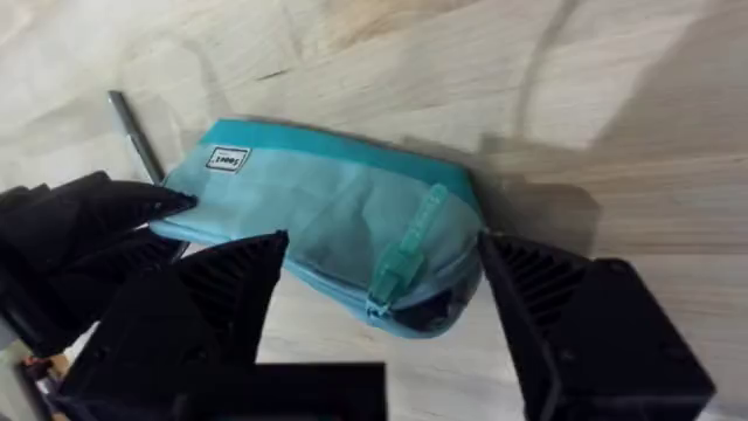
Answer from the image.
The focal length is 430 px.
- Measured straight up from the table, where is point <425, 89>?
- approx. 0 millimeters
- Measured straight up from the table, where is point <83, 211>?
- approx. 122 millimeters
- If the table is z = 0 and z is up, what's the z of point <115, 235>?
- approx. 111 millimeters
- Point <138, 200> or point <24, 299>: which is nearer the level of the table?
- point <138, 200>
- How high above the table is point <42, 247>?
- approx. 143 millimeters
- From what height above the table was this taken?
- approx. 225 millimeters
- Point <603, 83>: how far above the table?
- approx. 0 millimeters
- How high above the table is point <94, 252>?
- approx. 121 millimeters
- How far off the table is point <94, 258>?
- approx. 122 millimeters
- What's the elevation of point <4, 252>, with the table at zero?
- approx. 158 millimeters
